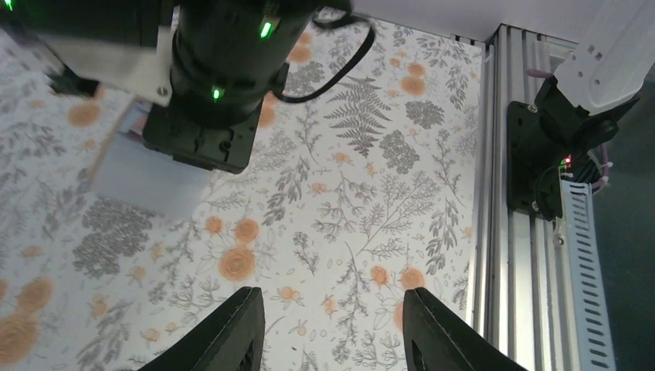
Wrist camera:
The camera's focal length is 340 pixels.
[request] Judging by depth only, is the spot at (240,130) nearer to the viewer than the spot at (377,348)?
a: No
b: Yes
[reply] b: Yes
[request] At what distance from the camera does the spot at (296,73) appear?
a: 45 in
b: 98 in
c: 21 in
[reply] c: 21 in
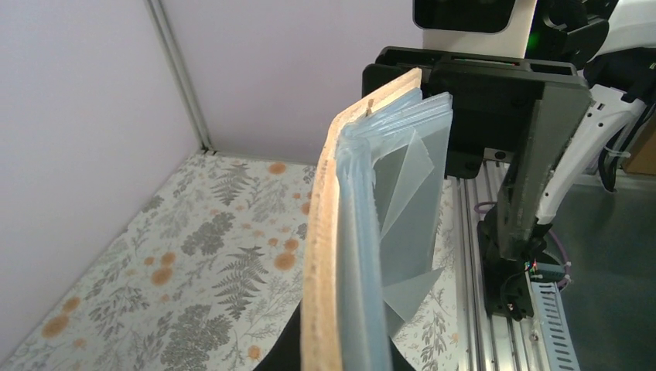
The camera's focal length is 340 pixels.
[request] Judging by depth only, is the spot at (301,134) nearer to the viewer than the spot at (75,292)?
a: No
b: Yes
[reply] a: No
[request] At what distance from the camera does the spot at (380,173) appear?
a: 4 in
b: 7 in
[reply] a: 4 in
